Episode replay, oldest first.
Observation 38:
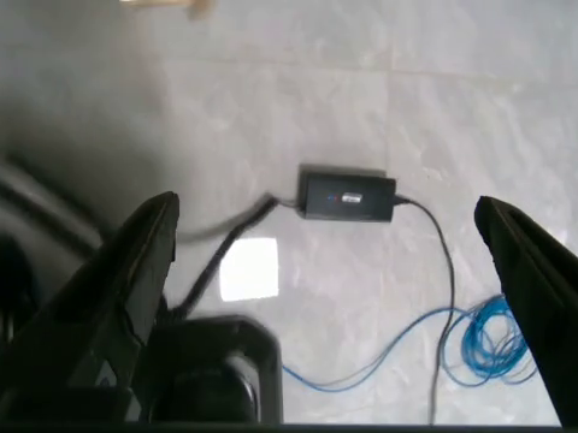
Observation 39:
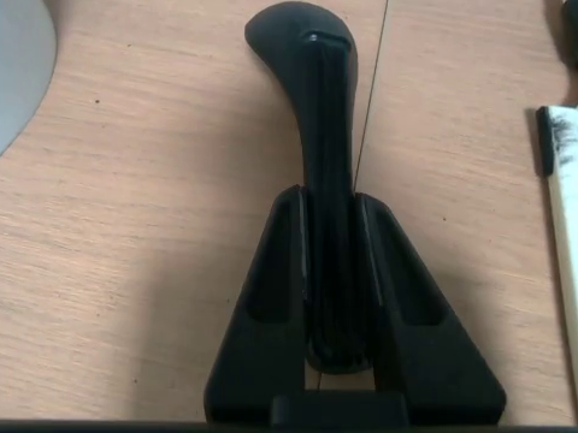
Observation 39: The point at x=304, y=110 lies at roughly 130 millimeters from the camera.
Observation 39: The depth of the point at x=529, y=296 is 135 millimeters.
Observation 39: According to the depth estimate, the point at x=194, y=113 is 157 millimeters from the camera.
